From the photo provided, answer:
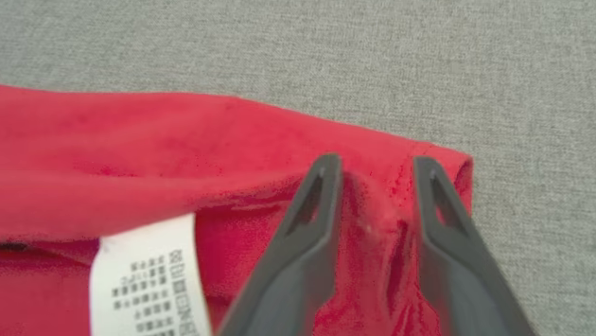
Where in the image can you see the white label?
(147, 293)

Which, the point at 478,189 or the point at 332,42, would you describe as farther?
the point at 332,42

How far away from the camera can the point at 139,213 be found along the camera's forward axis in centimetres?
12.6

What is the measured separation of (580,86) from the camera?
0.176 meters

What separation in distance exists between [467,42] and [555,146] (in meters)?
0.062

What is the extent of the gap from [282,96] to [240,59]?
0.030 metres

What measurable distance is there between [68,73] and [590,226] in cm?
21.8

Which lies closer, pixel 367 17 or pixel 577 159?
pixel 577 159

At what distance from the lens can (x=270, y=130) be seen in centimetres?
14.8

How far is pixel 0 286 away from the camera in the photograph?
154 millimetres

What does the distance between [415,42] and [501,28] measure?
4.1 cm

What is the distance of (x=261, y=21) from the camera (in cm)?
21.9

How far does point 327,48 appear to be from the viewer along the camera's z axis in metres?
0.204

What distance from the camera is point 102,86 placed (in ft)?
0.685

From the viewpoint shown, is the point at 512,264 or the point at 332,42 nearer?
the point at 512,264

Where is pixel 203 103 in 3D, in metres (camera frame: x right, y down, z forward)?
(-0.031, -0.021, 0.159)

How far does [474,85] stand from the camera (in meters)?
0.184

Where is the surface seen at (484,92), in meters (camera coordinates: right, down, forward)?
(0.076, -0.030, 0.181)
